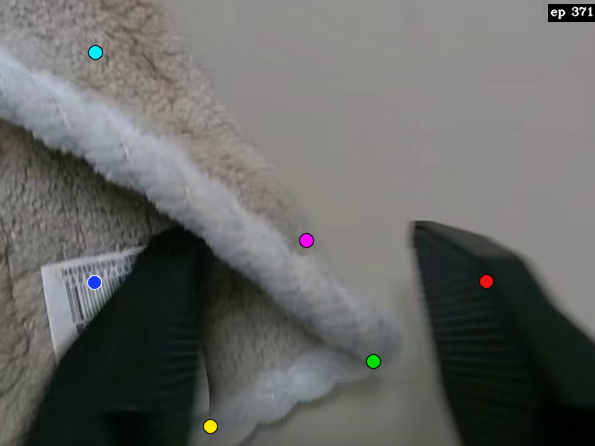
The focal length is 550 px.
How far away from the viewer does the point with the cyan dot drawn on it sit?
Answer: 94 mm
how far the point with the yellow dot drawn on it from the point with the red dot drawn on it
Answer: 56 mm
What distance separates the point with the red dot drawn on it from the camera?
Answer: 78 mm
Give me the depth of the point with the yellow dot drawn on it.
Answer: 101 mm
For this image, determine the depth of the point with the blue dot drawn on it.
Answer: 95 mm
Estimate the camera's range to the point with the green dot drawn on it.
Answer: 107 mm
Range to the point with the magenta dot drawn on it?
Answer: 110 mm
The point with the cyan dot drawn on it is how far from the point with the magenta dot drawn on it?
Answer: 54 mm
